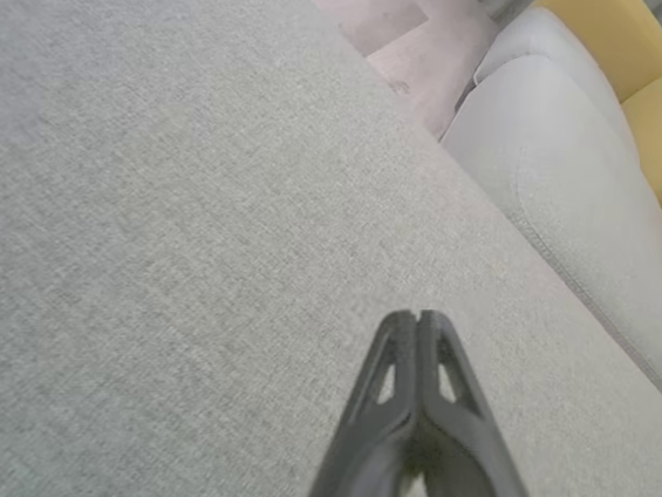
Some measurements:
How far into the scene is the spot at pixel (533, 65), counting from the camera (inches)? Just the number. 52.5
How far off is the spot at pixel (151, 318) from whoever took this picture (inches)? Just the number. 6.9
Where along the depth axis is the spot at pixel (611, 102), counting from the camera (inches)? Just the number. 77.2
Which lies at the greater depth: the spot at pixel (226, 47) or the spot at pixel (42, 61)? spot at pixel (226, 47)
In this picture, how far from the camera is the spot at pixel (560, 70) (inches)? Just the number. 56.2
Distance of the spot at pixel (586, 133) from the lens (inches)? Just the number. 41.0
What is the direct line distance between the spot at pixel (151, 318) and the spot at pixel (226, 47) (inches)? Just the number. 6.6
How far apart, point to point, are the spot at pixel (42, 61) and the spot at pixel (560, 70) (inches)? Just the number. 57.1
